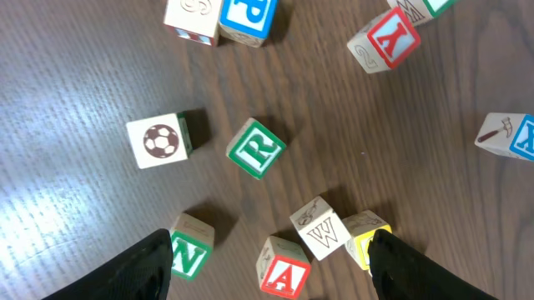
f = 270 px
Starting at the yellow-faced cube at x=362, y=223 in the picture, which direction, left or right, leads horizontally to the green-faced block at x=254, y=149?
Left.
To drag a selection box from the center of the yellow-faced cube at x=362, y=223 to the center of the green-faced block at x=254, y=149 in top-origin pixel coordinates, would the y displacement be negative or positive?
Negative.
